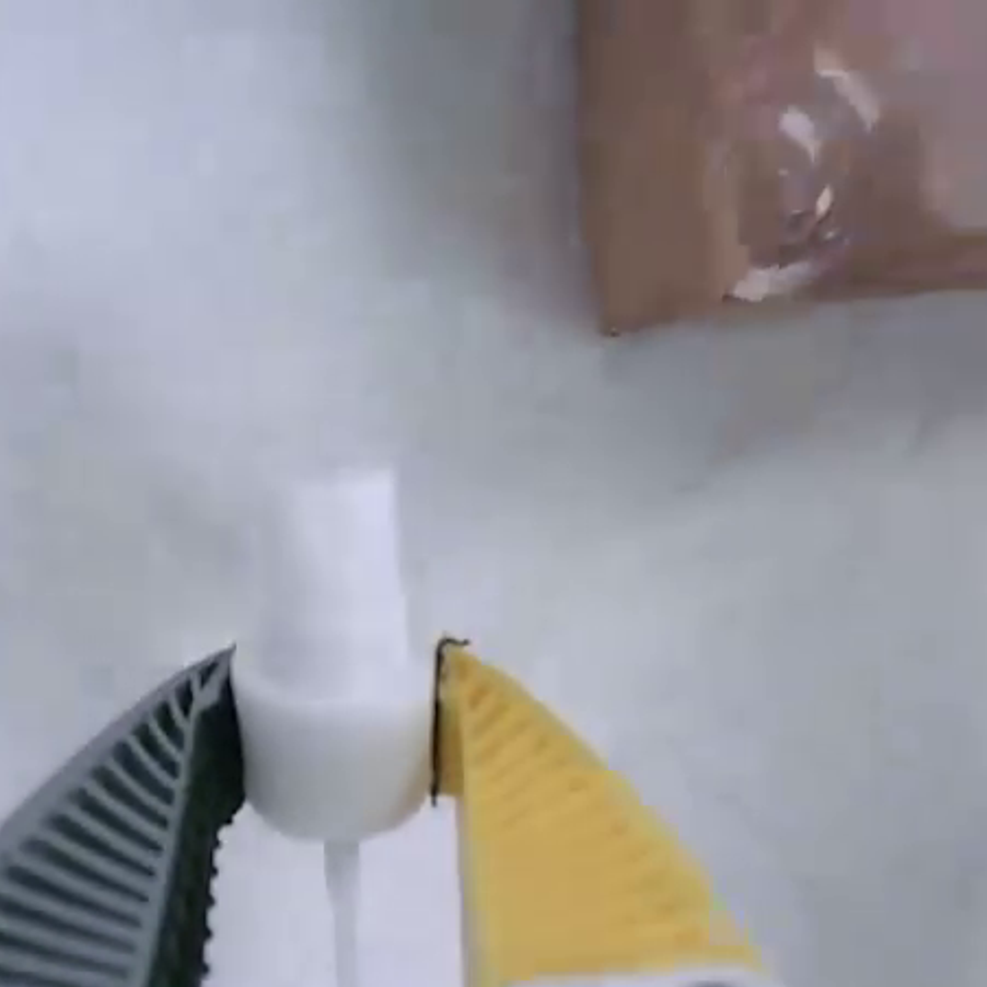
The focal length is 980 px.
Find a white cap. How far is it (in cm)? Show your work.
Location: (331, 690)
Opposite edges: (306, 485), (352, 839)
Size in pixels = √((352 - 306)² + (839 - 485)²) = 357 px
Actual size ≈ 4.2 cm
Depth = focal length · actual size / size in pixels = 980 · 4.2 / 357 = 11.5 cm
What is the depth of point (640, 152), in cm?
13.7
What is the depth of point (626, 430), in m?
0.176
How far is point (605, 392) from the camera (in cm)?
17.5
